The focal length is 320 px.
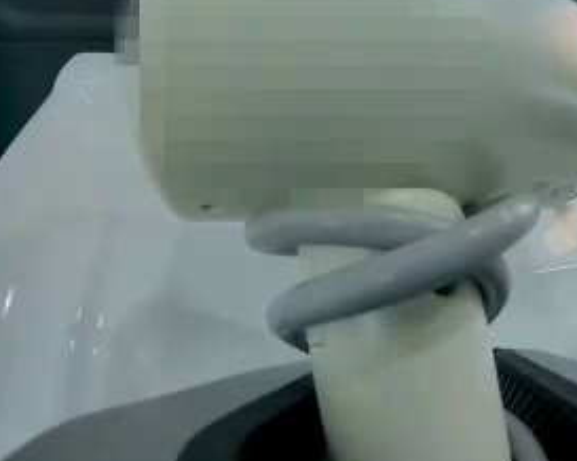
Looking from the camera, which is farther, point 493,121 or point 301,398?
point 301,398

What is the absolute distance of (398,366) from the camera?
0.062 m

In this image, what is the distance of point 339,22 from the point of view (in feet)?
0.173

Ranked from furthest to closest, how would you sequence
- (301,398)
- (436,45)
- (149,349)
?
(149,349) > (301,398) > (436,45)

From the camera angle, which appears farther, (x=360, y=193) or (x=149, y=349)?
(x=149, y=349)

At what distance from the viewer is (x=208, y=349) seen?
10.6 centimetres

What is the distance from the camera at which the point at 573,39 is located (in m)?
0.050

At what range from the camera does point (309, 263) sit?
0.235 feet

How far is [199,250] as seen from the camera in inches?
4.78

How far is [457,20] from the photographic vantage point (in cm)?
5.1

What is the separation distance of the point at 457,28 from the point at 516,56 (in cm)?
1.6

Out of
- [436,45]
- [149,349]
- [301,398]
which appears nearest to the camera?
[436,45]

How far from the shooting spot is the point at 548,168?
0.064 meters

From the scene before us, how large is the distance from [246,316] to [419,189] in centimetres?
7.2

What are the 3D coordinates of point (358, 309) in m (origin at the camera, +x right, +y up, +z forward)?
(0.013, -0.016, 0.063)

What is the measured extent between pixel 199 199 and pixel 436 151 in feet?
0.179

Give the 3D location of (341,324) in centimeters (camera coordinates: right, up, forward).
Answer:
(1.0, -2.0, 6.8)

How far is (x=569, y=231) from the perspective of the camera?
0.162m

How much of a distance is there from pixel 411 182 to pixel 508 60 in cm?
3.6

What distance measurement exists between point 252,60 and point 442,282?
5.7cm

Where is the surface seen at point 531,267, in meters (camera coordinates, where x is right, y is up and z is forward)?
(0.135, -0.026, 0.146)

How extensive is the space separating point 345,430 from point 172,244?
0.278 feet
